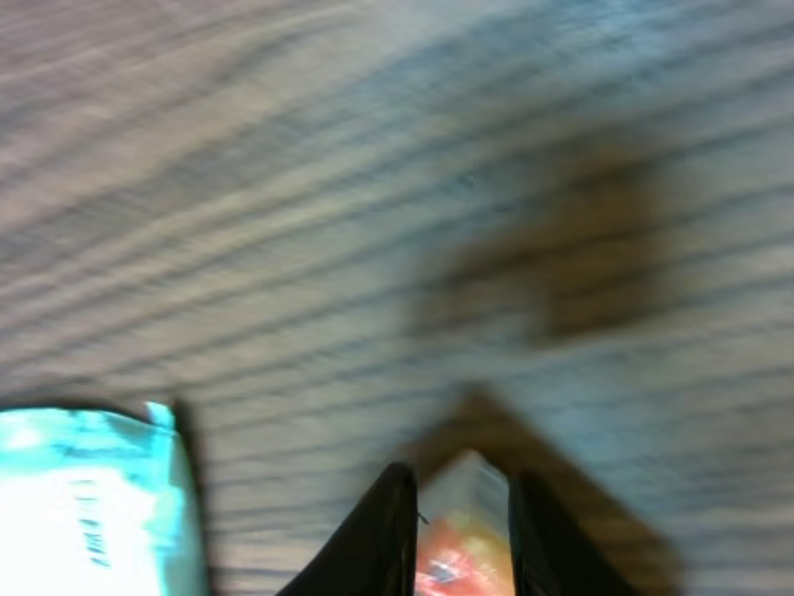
Input: From where this photo was taken, how far away is the green wipes pack?
[1] 25 cm [2] 13 cm
Output: 2
Input: The green wipes pack on the left side of the tool?
[1] No [2] Yes
Output: 2
